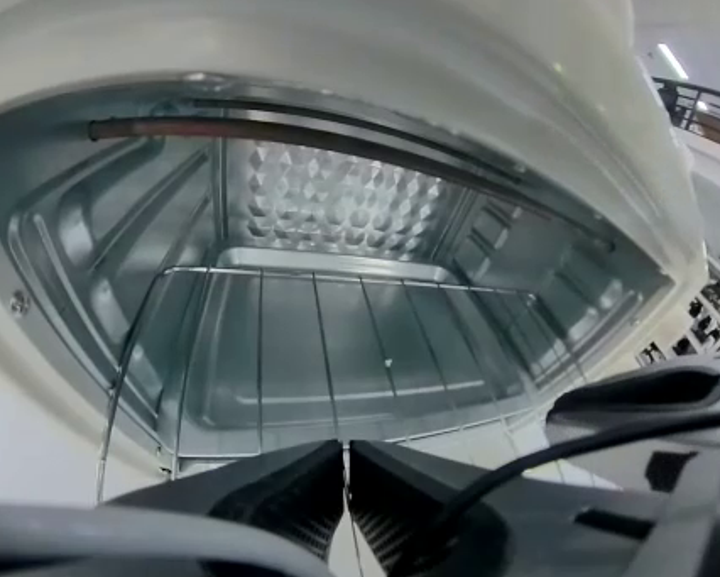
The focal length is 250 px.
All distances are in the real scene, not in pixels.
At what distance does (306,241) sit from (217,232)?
11.0 cm

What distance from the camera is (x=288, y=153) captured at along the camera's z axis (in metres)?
0.247

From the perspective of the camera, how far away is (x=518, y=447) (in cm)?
24.3

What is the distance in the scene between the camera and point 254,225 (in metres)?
0.289

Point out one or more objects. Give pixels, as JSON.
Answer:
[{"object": "rack", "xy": [325, 344]}, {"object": "oven", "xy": [305, 31]}]

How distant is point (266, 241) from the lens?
1.000 feet

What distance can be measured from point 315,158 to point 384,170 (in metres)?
0.080

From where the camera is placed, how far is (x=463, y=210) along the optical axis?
336 mm

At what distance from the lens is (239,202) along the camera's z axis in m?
0.265

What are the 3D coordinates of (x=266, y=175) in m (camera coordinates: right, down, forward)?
(-0.099, -0.125, 0.256)

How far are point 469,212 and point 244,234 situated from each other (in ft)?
0.965

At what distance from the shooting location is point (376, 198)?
307mm

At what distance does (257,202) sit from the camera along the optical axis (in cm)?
27.3

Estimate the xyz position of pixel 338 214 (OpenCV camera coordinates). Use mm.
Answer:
(-25, -92, 309)
